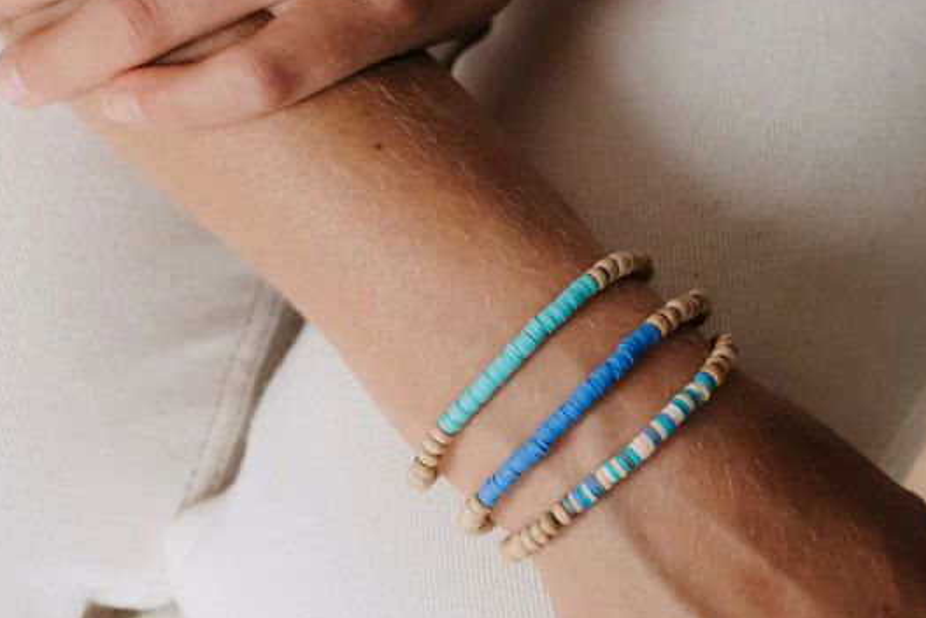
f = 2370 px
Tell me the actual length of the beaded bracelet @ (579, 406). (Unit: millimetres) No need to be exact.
about 62 millimeters

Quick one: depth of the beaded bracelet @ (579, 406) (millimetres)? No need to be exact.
about 437 millimeters

